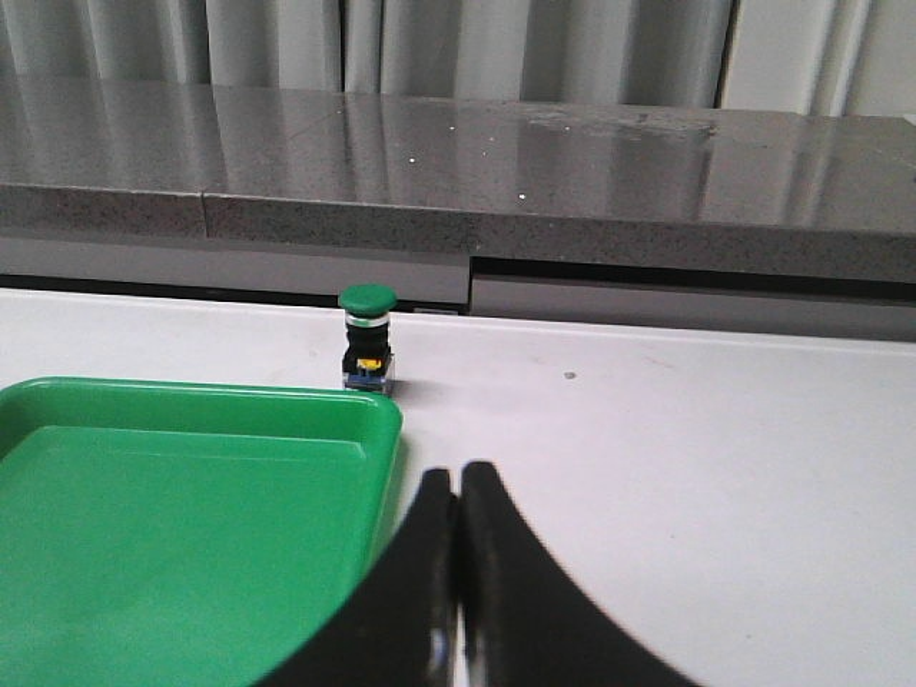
Is the green button at pixel x=368, y=338 on the left or right of the gripper as seen in the photo? -> From what I can see, left.
If the end effector travels 73 cm straight along where it's pointed, does it stop short of the green button at pixel x=368, y=338? Reply YES or NO. -> NO.
